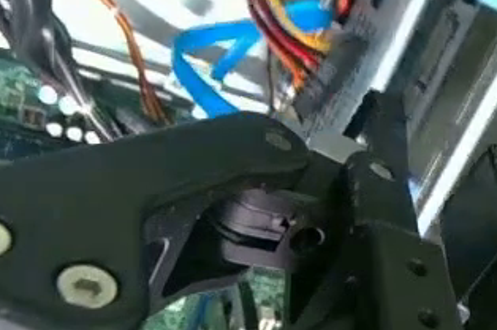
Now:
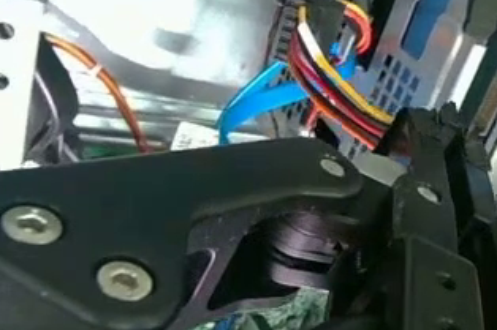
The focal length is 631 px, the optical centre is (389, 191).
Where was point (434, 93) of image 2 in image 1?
[386, 42]
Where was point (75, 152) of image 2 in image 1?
[66, 63]
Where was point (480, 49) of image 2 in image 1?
out of view
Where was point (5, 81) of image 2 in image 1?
out of view
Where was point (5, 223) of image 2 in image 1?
on the gripper
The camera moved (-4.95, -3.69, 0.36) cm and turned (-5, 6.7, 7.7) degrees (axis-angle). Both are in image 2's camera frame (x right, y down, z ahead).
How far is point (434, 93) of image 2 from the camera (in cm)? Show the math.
Same point in image 1: (386, 42)
Lens distortion: small
Without the rotation = (386, 42) rotated by (5, -6.7, -7.7) degrees = (286, -12)
Disparity in x = 286 − 434 = -148 px
Pixels from centre = 286 − 389 = -103 px
Depth = (focal length × move right − pixels from centre × move ahead) ÷ disparity = (631 × (-4.95) − (-103) × 0.36) ÷ (-148) = (-3123.45 − (-37.08)) ÷ (-148) = -3086.37 ÷ (-148) = 20.9 cm
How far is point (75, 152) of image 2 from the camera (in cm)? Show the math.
Same point in image 1: (66, 63)
Lens distortion: small
Without the rotation = (66, 63) rotated by (5, -6.7, -7.7) degrees = (-61, 47)
Disparity in x = -61 − 75 = -136 px
Pixels from centre = -61 − 389 = -450 px
Depth = (focal length × move right − pixels from centre × move ahead) ÷ disparity = (631 × (-4.95) − (-450) × 0.36) ÷ (-136) = (-3123.45 − (-162)) ÷ (-136) = -2961.45 ÷ (-136) = 21.8 cm
